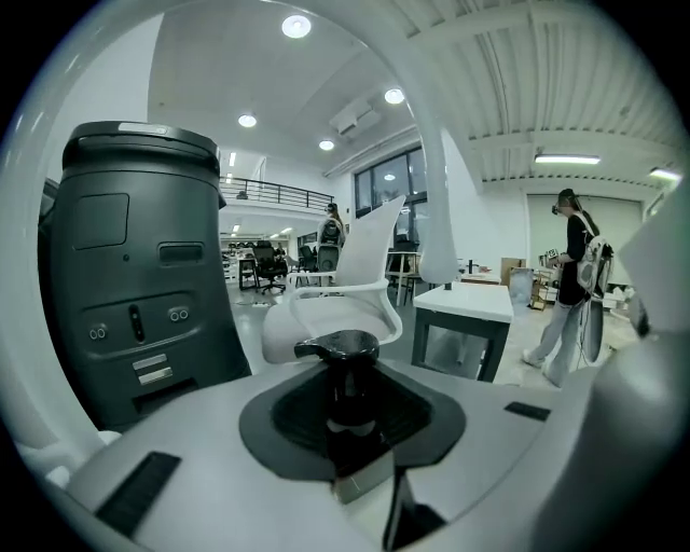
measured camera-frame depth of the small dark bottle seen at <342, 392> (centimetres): 9.7
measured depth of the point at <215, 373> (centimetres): 38.0
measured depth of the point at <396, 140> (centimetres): 450.4
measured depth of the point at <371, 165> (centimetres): 590.3
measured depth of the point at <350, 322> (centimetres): 53.8
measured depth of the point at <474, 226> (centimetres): 340.2
